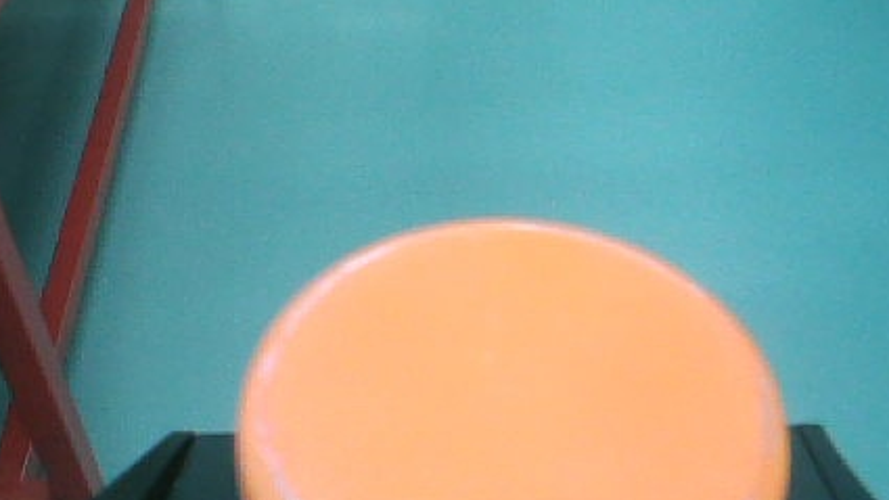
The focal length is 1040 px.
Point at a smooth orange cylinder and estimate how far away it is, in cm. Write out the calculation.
Position in the image: (513, 457)
Endpoints: (241, 484), (785, 484)
Apparent span = 785 - 241 = 544 px
True span ~ 4.5 cm
Depth = focal length * true span / apparent span = 1040 * 4.5 / 544 = 8.6 cm
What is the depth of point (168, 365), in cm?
150.1
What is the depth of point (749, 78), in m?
2.019
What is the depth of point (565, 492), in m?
0.084
